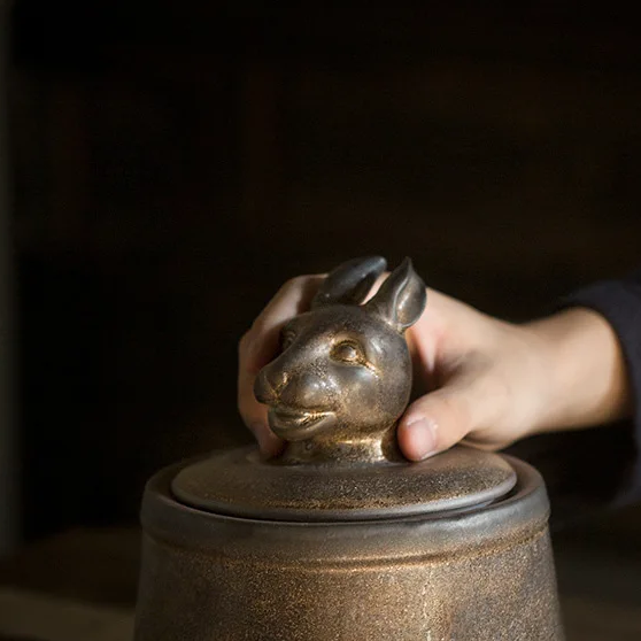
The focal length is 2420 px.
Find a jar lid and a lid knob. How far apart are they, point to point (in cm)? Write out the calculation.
Jar lid: pixel (345, 418), depth ~ 105.0 cm
Lid knob: pixel (345, 368), depth ~ 105.0 cm
Offset in the image plane ~ 2.2 cm
Depth offset = 105.0 - 105.0 = 0.0 cm
Distance = sqrt(offset in the image plane**2 + depth offset**2) = sqrt(2.2**2 + 0.0**2) = 2.2 cm
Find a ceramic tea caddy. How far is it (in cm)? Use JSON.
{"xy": [346, 611], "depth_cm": 100.8}
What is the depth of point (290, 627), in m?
1.010
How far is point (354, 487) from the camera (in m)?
1.026
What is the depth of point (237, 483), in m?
1.045
